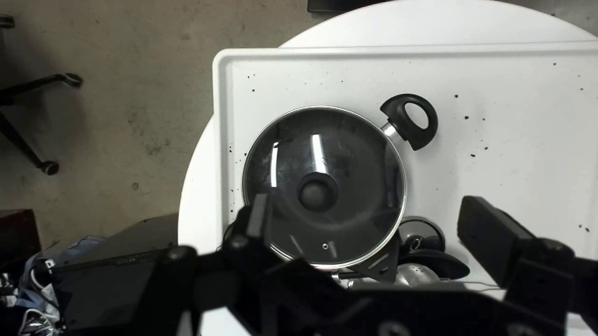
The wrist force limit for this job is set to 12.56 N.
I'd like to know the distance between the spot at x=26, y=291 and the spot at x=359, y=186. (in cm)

145.5

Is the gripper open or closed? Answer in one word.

Open

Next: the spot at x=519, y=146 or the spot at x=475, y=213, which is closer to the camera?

spot at x=475, y=213

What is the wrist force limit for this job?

12.56 N

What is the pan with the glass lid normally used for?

It is normally used for cooking food.

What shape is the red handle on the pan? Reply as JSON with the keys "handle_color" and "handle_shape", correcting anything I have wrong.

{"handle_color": "black", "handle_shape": "loop"}

